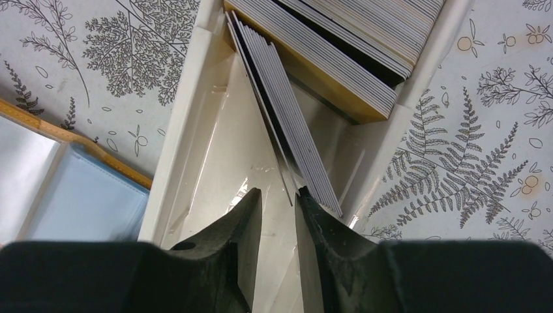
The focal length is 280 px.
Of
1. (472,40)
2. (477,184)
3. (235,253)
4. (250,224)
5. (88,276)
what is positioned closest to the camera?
(88,276)

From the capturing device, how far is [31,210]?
194 millimetres

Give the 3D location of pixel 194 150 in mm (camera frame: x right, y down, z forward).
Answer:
(-51, -6, 169)

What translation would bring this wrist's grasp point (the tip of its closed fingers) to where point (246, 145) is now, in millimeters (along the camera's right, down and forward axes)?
(-21, -28, 33)

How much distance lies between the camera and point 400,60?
116 mm

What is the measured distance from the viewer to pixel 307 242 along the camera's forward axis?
86 millimetres

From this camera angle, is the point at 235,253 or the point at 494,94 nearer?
the point at 235,253

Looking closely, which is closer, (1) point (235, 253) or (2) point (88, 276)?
(2) point (88, 276)

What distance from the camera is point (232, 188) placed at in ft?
0.62

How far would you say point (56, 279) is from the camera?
0.03m

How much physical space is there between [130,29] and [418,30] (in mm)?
159

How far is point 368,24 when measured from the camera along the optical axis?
11.3 centimetres

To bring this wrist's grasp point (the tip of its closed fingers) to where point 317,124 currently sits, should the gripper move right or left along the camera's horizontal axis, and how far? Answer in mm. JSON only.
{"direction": "right", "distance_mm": 25}

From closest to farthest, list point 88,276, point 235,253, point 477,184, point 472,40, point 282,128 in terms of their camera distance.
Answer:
point 88,276, point 235,253, point 282,128, point 472,40, point 477,184

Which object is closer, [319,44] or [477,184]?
[319,44]

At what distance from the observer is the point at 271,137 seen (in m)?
0.13

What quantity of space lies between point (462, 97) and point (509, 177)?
0.07 meters

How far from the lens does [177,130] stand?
0.401 ft

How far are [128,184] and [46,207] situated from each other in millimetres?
61

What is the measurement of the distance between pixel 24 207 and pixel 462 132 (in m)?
0.30

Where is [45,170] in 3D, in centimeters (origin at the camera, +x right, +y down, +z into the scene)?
(-15.4, 0.7, 18.4)

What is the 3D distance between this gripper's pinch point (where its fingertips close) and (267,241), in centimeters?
6.2

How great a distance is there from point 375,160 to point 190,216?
13.4cm

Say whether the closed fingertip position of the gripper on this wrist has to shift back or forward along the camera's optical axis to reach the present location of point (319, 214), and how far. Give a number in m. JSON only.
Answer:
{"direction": "back", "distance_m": 0.047}

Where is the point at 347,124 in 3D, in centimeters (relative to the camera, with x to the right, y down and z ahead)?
(4.1, -2.1, 16.9)

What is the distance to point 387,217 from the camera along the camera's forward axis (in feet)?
0.65
